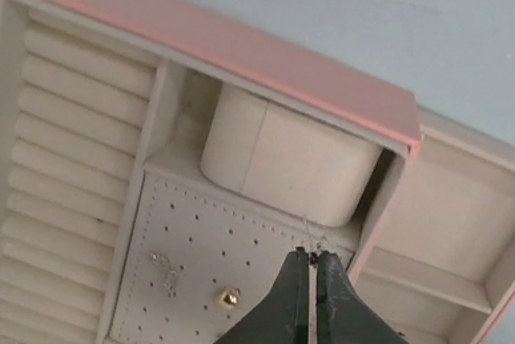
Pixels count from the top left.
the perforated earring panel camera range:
0.235 metres.
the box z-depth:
0.221 metres.
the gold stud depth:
0.244 metres.
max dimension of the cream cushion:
0.069 metres.
